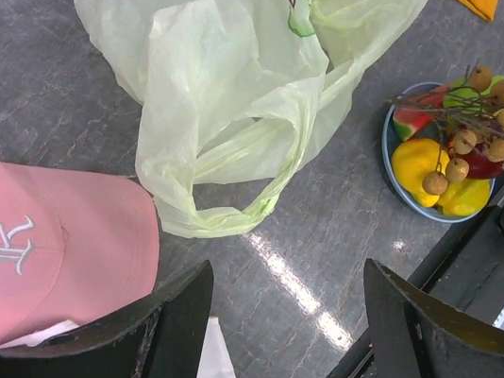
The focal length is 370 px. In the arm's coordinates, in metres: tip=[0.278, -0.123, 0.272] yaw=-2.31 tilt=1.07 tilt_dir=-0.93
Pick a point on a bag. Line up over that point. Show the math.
Bag: pixel (243, 80)
Where the gripper would land: (206, 278)
Offset right in the picture: about 0.007 m
Offset up in the picture: about 0.157 m
Picture right, in the arm's axes = (cos(yaw), sin(yaw)) = (cos(-2.31), sin(-2.31)) = (-0.674, -0.739)
Picture up, in the arm's axes = (-sin(yaw), cos(yaw)) = (0.739, -0.674)
Move = offset right * picture right + offset up * picture up = 0.007 * (-0.674, -0.739) + 0.157 * (0.739, -0.674) = (0.111, -0.111) m
New position = tip + move = (0.278, -0.123) + (0.111, -0.111) = (0.389, -0.234) m
Distance to move = sqrt(0.111^2 + (-0.111)^2) = 0.157 m
Lined up already (within 0.02 m)? 0.157 >= 0.02, so no
